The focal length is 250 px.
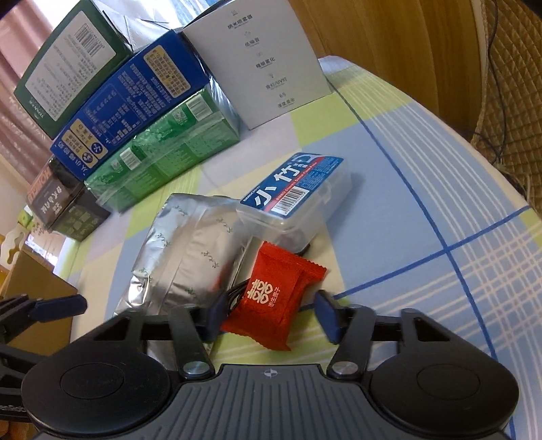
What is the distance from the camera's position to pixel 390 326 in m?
0.08

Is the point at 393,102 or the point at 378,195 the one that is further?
the point at 393,102

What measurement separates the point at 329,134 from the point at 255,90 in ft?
0.40

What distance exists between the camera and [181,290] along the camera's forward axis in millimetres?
173

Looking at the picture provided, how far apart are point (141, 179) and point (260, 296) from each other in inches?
11.92

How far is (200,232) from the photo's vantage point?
19.6cm

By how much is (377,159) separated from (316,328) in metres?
0.15

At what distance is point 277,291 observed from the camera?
6.07 inches

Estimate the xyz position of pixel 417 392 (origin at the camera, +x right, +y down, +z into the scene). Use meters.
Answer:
(0.034, 0.037, 0.043)

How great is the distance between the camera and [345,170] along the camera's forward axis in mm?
187

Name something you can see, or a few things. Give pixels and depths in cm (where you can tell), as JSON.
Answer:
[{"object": "checked tablecloth", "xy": [423, 190], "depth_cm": 17.1}, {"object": "clear plastic floss box", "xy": [295, 196]}, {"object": "red candy packet", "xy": [276, 293], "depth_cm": 15.4}]

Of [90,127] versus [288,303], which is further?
[90,127]

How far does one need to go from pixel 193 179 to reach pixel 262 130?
0.12 metres

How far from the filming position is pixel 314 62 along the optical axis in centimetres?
27.4

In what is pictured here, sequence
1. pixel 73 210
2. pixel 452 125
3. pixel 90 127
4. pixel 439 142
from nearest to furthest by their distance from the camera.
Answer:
pixel 439 142
pixel 90 127
pixel 73 210
pixel 452 125

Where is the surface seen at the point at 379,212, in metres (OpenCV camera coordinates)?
(0.084, -0.016, 0.180)

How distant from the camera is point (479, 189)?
5.73 inches

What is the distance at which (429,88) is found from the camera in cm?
47.0
